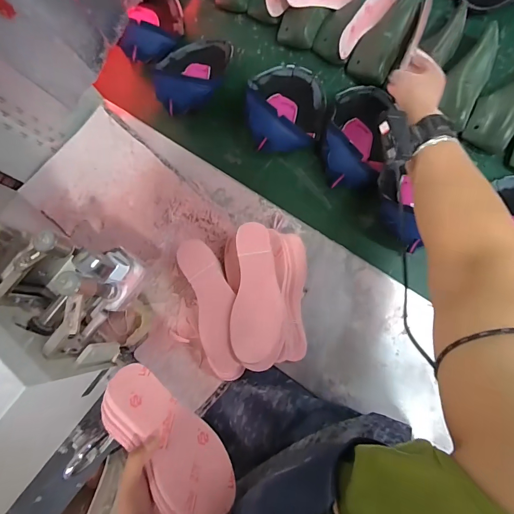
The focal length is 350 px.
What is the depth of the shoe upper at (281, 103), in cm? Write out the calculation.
Edge pixels: (285, 64), (285, 152)
Real size ≈ 17.0 cm
Apparent size = 152 − 64 = 88 px
Depth = focal length × real size / apparent size = 350 × 17.0 / 88 = 67.6 cm
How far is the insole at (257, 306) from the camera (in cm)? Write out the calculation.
Edge pixels: (263, 225), (252, 369)
Real size ≈ 21.8 cm
Apparent size = √((263 − 252)² + (369 − 225)²) = 144 px
Depth = focal length × real size / apparent size = 350 × 21.8 / 144 = 53.0 cm
